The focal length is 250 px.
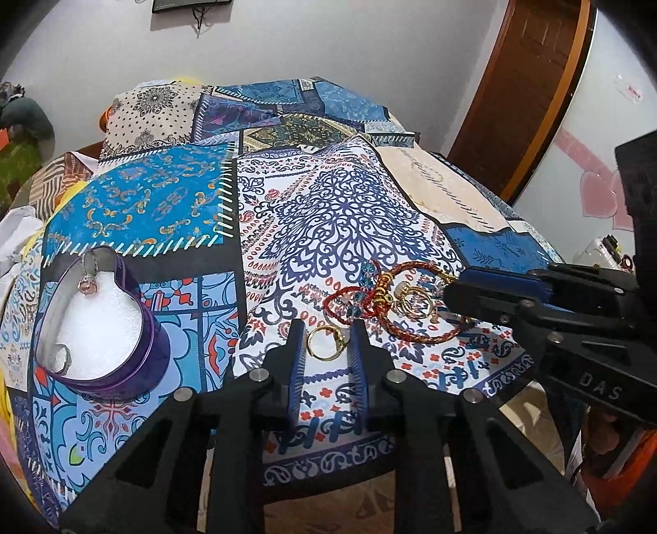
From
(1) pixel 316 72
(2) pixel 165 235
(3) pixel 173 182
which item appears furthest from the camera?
(1) pixel 316 72

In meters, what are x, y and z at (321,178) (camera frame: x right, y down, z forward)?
(-0.007, -0.078, 0.221)

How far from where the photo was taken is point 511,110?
1.21 metres

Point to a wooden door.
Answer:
[526, 82]

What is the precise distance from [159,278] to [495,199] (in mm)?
446

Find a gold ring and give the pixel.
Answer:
(325, 343)

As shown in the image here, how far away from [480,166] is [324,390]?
83.35 inches

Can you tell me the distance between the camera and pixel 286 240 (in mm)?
176

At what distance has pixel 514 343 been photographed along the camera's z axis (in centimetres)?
11.0

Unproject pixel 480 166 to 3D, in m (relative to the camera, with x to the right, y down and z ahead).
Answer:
(1.194, -0.771, 1.626)

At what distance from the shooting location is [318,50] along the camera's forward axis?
40.71 inches

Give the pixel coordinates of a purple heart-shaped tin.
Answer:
[107, 329]

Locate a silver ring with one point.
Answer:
(62, 358)

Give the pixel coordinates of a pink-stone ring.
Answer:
[87, 284]

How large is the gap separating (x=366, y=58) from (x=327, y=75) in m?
0.28

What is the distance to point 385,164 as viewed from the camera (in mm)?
268

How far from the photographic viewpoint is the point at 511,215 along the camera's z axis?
304 mm

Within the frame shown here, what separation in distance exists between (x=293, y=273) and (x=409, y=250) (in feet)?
0.26

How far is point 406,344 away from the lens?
118 mm

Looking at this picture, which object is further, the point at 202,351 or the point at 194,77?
the point at 194,77

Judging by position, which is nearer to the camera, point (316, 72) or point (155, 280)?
point (155, 280)

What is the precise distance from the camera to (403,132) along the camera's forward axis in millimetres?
571
